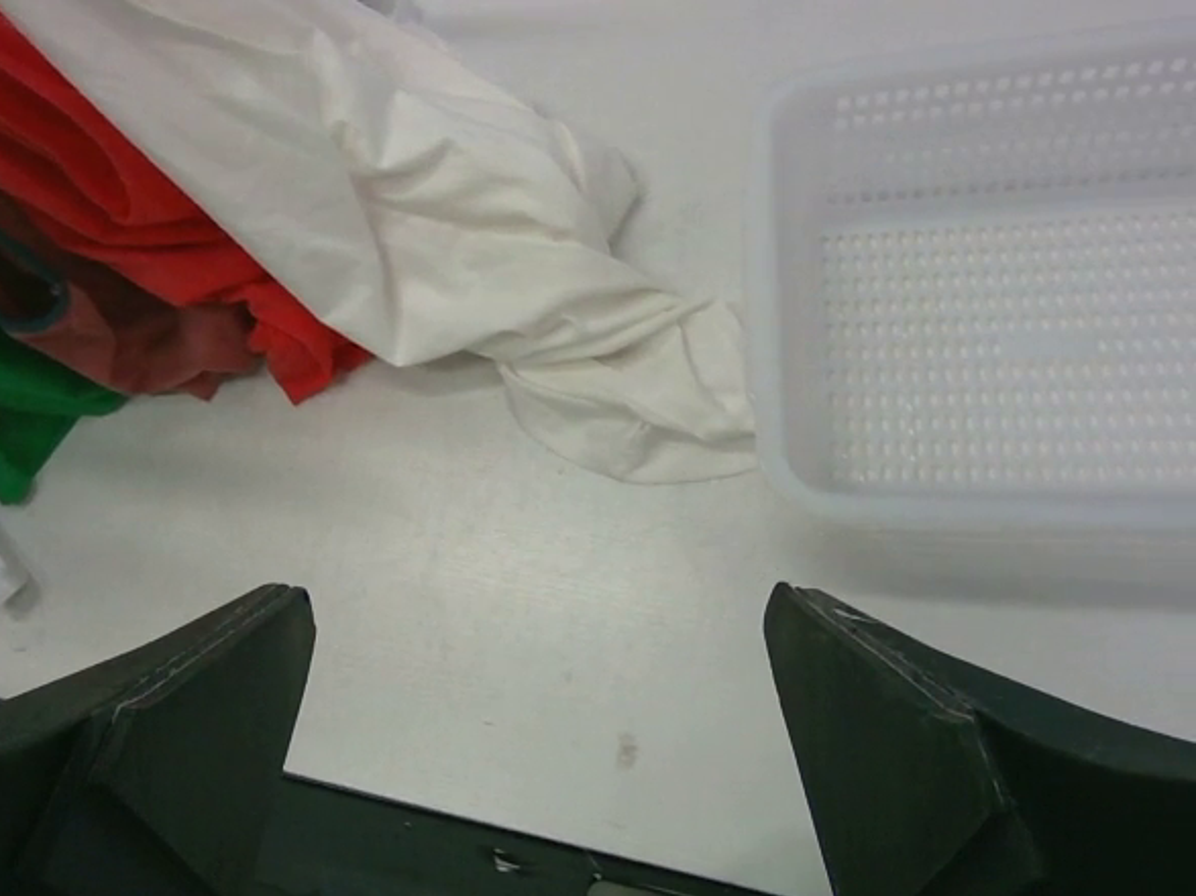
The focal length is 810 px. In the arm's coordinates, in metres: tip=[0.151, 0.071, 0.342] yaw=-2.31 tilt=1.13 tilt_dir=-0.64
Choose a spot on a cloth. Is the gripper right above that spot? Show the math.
Cloth: pixel (437, 218)
Spot straight below the gripper: (651, 661)
Error right in the picture ≈ -0.125 m
Error up in the picture ≈ 0.277 m
Picture right, in the arm's axes = (cos(yaw), sin(yaw)) = (cos(-2.31), sin(-2.31)) = (-0.674, -0.739)
Picture up, in the arm's axes = (-sin(yaw), cos(yaw)) = (0.739, -0.674)
Move = error right · picture right + error up · picture up = -0.125 · (-0.674, -0.739) + 0.277 · (0.739, -0.674) = (0.289, -0.094) m
Goal = tip + move = (0.151, 0.071) + (0.289, -0.094) = (0.440, -0.023) m
Distance to move = √(0.289² + (-0.094)²) = 0.304 m
Lined up (within 0.02 m)? 0.304 ≥ 0.02, so no
